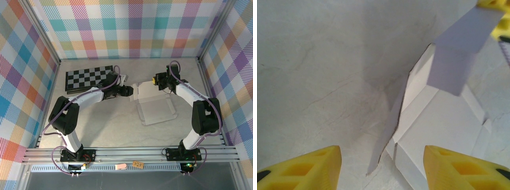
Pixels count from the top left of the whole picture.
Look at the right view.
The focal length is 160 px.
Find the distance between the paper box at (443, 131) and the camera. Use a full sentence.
The paper box at (443, 131) lies at roughly 275 mm from the camera.
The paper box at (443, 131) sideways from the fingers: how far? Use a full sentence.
To be in line with the paper box at (443, 131), the fingertips should slide 109 mm right.
